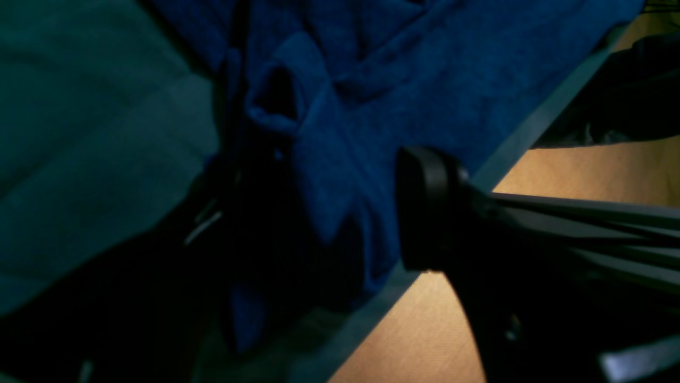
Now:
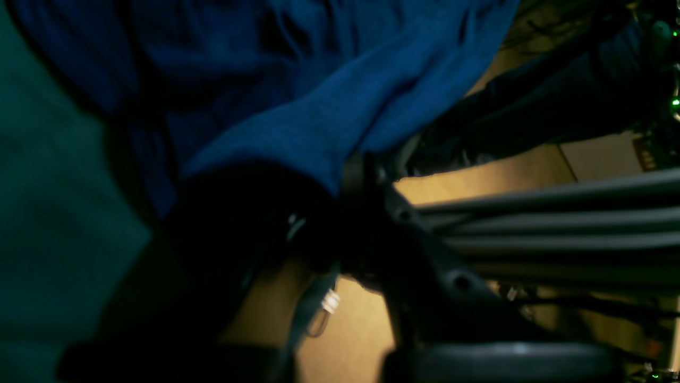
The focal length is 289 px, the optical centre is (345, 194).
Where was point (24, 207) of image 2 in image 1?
[142, 164]
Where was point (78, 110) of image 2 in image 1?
[191, 66]
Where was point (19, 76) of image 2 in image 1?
[138, 27]
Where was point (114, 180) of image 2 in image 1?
[220, 144]
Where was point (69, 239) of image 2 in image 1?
[179, 199]
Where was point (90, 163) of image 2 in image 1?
[199, 124]
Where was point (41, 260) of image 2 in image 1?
[155, 217]
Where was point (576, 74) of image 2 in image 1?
out of view
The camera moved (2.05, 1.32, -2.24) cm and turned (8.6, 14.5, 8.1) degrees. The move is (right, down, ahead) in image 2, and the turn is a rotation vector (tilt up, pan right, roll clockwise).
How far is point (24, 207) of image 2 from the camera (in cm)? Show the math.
In image 1: (142, 164)
Lens distortion: too large to triangulate
Depth by eye ≈ 12.2 cm
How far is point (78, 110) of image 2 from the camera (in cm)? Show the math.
In image 1: (191, 66)
Lens distortion: small
Without the rotation = (191, 66) rotated by (-8.6, -14.5, -8.1) degrees = (75, 127)
Disparity in y = 127 − 110 = 17 px
Pixels from centre = 127 − 194 = -67 px
Depth = (focal length × move down − pixels from centre × move ahead) ÷ disparity = (289 × 1.32 − (-67) × (-2.24)) ÷ 17 = (381.48 − 150.08) ÷ 17 = 231.4 ÷ 17 = 13.6 cm
